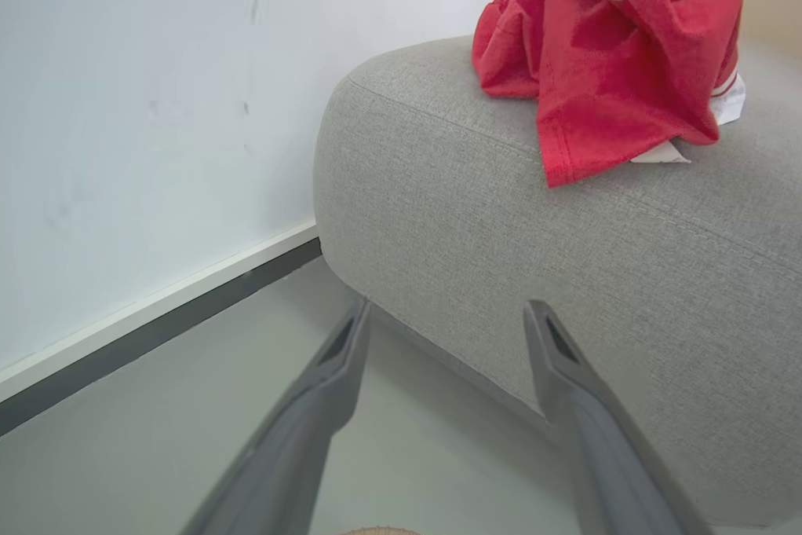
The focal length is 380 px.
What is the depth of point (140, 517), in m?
0.343
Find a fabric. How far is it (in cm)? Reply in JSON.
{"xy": [624, 61], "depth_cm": 22.6}
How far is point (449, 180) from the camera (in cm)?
30.7
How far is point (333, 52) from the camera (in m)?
0.484
